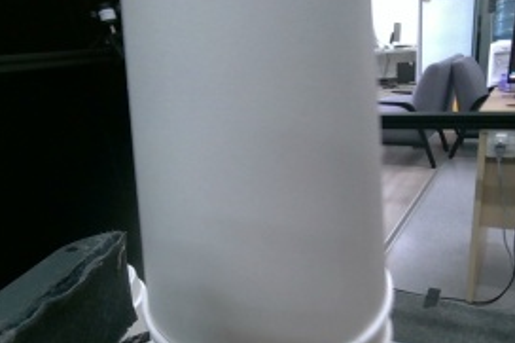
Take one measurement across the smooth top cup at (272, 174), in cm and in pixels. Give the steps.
True span ~ 6.7 cm
Endpoints: (137, 184), (377, 168)
Span in the image = sqrt((377 - 137)**2 + (184 - 168)**2) = 241 px
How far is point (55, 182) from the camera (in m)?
1.15
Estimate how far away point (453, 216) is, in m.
2.36
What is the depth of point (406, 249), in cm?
207.1
